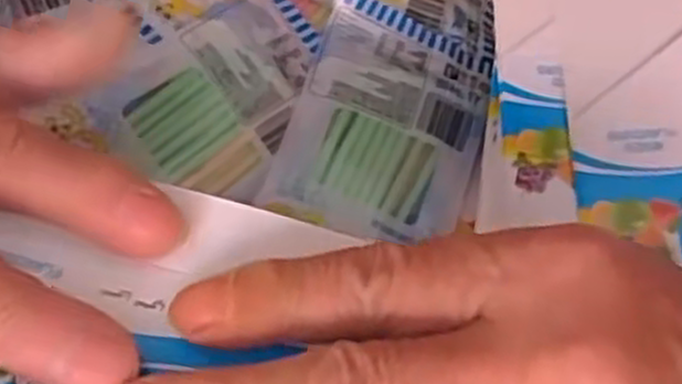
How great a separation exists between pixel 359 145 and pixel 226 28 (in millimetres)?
59

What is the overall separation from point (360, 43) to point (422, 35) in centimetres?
2.3

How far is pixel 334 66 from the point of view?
29.9cm

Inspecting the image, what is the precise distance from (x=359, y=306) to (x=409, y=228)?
0.103 meters

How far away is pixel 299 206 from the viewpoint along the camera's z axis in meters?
0.281

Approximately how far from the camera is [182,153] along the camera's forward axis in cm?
27.9

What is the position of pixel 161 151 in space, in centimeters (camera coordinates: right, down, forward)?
(-5.7, -1.3, 27.8)

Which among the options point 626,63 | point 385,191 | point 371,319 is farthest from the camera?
point 385,191

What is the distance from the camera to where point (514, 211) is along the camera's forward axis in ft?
0.824

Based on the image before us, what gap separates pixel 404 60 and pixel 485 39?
3.7cm

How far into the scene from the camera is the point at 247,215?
0.217m

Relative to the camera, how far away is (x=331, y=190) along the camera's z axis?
0.286 meters

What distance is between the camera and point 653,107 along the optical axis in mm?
254

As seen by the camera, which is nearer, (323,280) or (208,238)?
(323,280)

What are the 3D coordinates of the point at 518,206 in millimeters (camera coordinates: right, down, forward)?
(51, 4, 251)

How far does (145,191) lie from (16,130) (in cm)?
3.3

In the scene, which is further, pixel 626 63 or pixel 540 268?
pixel 626 63

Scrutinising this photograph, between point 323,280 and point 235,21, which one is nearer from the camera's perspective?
point 323,280

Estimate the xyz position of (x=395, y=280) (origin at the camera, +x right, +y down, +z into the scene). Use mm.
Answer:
(12, 19, 189)

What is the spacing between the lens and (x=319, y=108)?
11.55 inches

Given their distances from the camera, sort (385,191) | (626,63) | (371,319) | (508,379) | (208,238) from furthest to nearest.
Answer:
1. (385,191)
2. (626,63)
3. (208,238)
4. (371,319)
5. (508,379)

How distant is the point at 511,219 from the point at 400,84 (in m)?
0.074

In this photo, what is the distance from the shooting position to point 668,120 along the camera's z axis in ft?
0.827
